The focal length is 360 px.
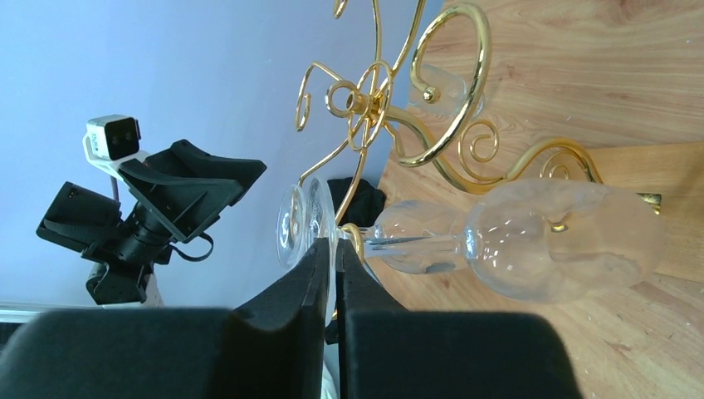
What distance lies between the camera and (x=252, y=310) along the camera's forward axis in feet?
0.243

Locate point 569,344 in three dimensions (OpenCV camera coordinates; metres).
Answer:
(0.245, 0.162, 0.391)

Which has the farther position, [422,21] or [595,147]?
[422,21]

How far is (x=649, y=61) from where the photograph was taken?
0.374 m

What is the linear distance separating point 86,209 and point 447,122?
1.881 feet

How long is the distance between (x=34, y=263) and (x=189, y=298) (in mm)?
326

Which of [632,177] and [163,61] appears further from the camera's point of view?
[163,61]

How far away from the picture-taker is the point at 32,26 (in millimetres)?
622

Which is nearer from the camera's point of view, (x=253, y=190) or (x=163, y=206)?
(x=163, y=206)

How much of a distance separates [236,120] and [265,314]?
77.1 cm

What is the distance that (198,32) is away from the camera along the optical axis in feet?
2.304

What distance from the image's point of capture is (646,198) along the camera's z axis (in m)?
0.335

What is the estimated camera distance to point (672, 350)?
312mm

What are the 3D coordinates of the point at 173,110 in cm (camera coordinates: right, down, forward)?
(-36.5, -17.9, 73.7)

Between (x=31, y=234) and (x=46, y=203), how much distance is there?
7.9 centimetres

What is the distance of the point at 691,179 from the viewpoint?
0.307 metres

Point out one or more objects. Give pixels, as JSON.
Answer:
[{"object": "clear stemmed wine glass", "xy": [573, 249]}]

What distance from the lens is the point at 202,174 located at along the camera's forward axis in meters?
0.402
